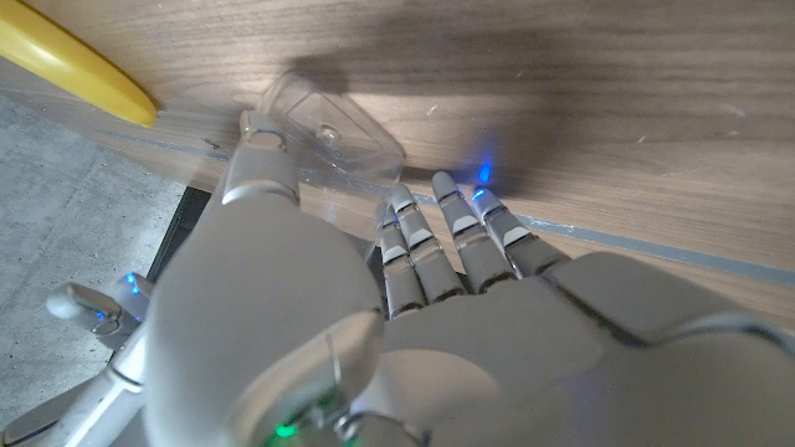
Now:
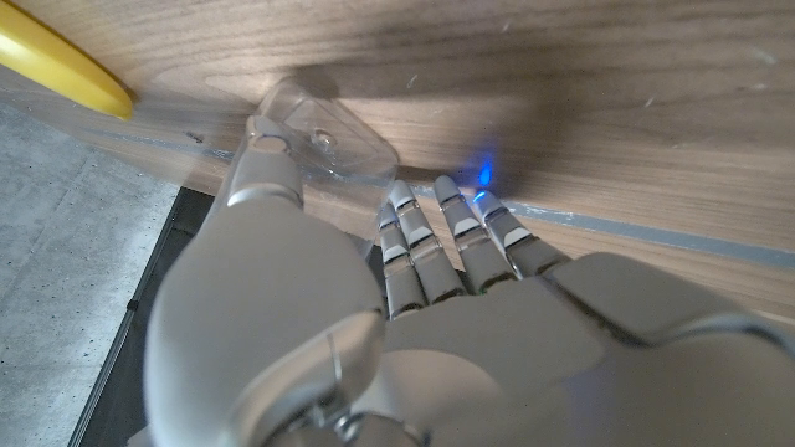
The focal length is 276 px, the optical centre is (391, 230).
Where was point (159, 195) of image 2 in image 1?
[165, 194]
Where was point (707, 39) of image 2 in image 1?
[689, 92]
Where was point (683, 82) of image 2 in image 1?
[671, 124]
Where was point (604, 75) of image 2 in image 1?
[602, 114]
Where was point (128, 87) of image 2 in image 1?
[154, 97]
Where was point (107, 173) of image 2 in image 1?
[115, 172]
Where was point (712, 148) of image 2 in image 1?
[697, 177]
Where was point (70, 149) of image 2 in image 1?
[79, 148]
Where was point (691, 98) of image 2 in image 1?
[677, 137]
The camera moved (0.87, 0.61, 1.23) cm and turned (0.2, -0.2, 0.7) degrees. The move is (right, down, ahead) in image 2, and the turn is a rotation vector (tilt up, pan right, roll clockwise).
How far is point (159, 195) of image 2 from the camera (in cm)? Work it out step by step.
Same point in image 1: (165, 194)
Lens distortion: small
Without the rotation = (165, 194) rotated by (-0.2, 0.2, -0.7) degrees = (166, 198)
Parallax in x = 166 - 159 = 7 px, too small to triangulate
Estimated depth ≈ 71.1 cm
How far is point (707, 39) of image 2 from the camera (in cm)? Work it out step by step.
Same point in image 1: (689, 92)
Lens distortion: small, but non-square pixels can throw off triangulation
Estimated depth ≈ 7.1 cm
